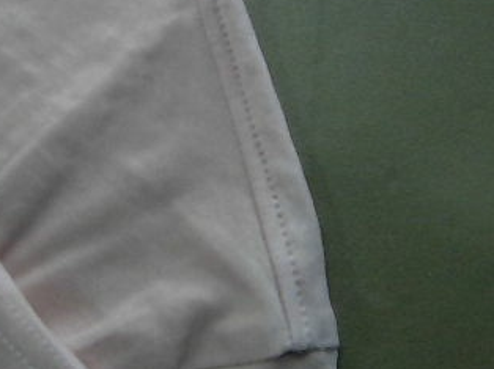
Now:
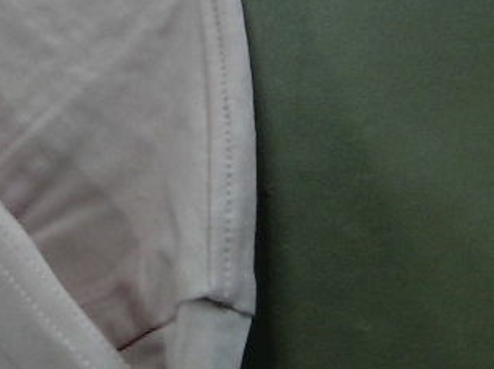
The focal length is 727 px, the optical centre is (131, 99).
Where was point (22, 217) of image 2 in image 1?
[5, 262]
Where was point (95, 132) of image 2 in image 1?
[80, 168]
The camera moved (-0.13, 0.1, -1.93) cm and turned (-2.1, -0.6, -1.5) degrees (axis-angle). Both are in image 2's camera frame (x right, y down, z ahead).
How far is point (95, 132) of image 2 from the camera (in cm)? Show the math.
Match in image 1: (80, 168)
Lens distortion: small
With the camera's turn undone = (80, 168) rotated by (2.1, 0.6, 1.5) degrees = (86, 140)
Disparity in x = 86 - 95 = -9 px, too small to triangulate
Depth by eye ≈ 20.3 cm
